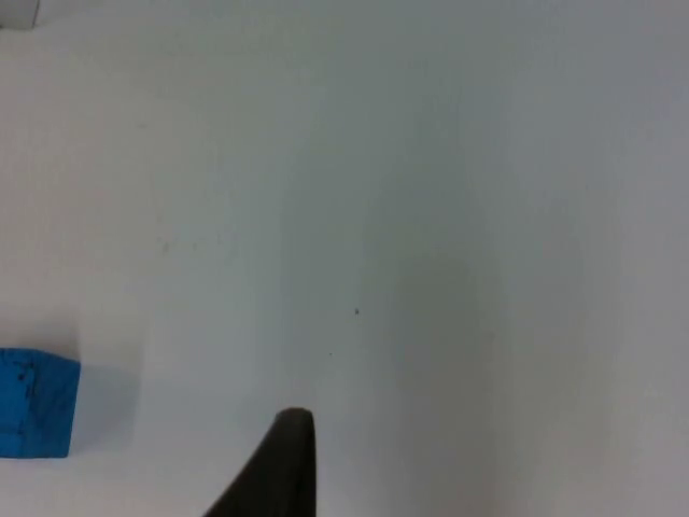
### Estimate the distance from the camera to the block at x=39, y=403. Measure in inches. Roughly is fine.
12 inches.

### Compute the depth of the spot at x=54, y=379 in camera coordinates. Measure in inches. Roughly is fine.
13 inches.

### Tell me how far into the scene the spot at x=374, y=100 sits, measured from the camera. Measure in inches. Roughly is fine.
15 inches.

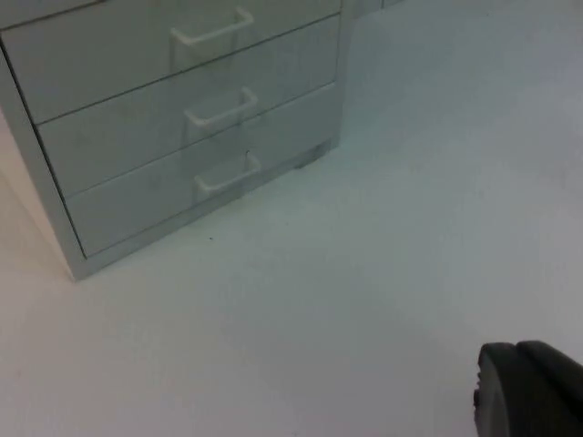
### Estimate the distance from the camera to the spot at x=116, y=55. Measure in inches. Roughly is fine.
17 inches.

### Compute the depth of the cabinet at x=174, y=117 in camera coordinates. Measure in inches. Roughly is fine.
20 inches.

### Tell me how far into the scene the spot at x=69, y=360 sits, measured from the camera. Measure in inches. Roughly is fine.
19 inches.

